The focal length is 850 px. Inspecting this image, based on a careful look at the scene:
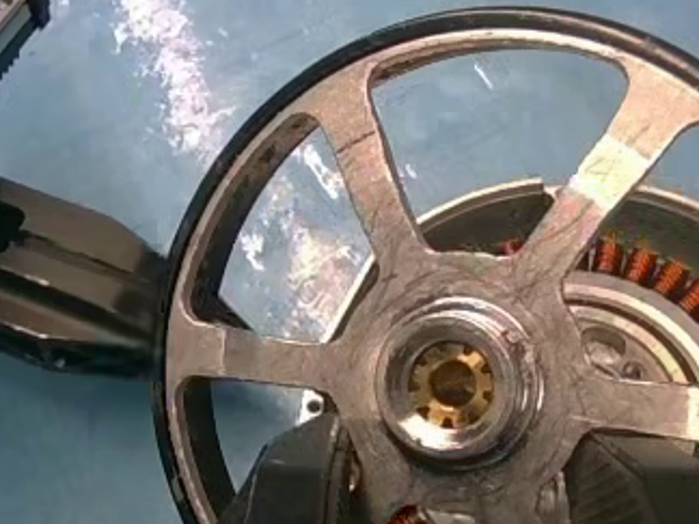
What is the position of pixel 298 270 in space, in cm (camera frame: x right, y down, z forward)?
(-1.2, 0.3, 20.9)

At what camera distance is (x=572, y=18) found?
100 mm

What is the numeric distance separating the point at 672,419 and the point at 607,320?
0.231 ft

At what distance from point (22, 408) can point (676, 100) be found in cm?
16.5

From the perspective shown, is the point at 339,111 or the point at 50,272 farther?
the point at 50,272

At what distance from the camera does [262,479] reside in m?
0.079

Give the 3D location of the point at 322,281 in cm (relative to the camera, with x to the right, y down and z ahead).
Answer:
(-0.6, 0.5, 20.6)

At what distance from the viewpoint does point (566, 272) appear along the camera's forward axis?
93 mm

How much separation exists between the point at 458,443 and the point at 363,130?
0.126ft

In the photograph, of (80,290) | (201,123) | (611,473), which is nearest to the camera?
(611,473)

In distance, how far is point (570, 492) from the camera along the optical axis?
0.089 m

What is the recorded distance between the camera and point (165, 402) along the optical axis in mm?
106

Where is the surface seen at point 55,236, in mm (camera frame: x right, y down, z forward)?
(-62, -5, 184)

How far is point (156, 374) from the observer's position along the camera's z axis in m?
0.107

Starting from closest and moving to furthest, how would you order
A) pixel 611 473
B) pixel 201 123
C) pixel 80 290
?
pixel 611 473
pixel 80 290
pixel 201 123

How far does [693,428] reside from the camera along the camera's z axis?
8.7cm

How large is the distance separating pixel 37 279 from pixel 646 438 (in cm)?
13.1

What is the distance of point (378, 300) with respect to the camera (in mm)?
97

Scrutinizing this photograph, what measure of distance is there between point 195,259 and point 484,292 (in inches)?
1.43

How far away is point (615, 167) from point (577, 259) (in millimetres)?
11

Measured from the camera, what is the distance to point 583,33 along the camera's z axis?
99mm

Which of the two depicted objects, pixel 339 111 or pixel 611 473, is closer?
pixel 611 473

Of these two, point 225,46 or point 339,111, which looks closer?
point 339,111
